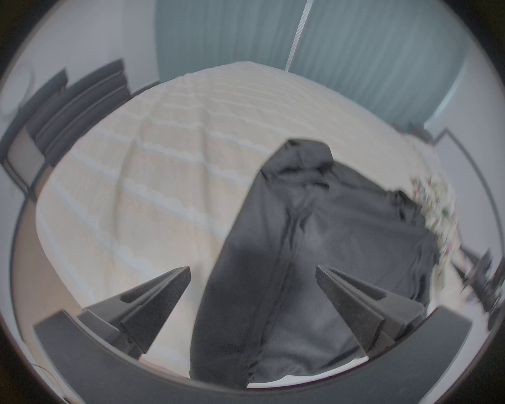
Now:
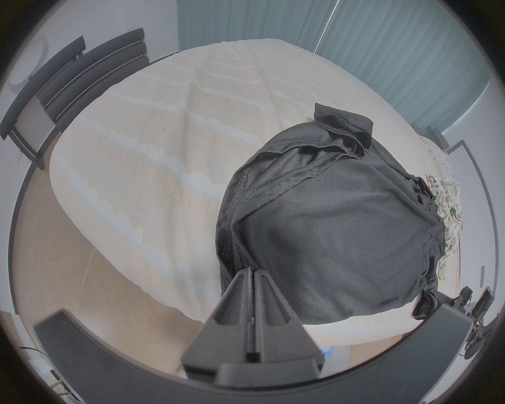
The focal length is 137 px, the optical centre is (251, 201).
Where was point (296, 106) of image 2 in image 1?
[234, 146]
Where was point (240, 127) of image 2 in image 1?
[163, 190]
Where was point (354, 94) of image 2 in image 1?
[320, 108]
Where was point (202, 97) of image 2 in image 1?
[139, 157]
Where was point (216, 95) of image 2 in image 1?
[151, 152]
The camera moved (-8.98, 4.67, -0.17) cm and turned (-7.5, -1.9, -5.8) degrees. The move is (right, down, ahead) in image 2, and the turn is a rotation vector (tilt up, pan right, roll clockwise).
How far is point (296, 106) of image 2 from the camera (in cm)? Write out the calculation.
Match in image 1: (234, 146)
Lens distortion: too large to triangulate
Depth by eye ≈ 20.3 cm
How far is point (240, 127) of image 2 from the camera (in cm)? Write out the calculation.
Match in image 1: (163, 190)
Lens distortion: too large to triangulate
Depth by eye ≈ 15.7 cm
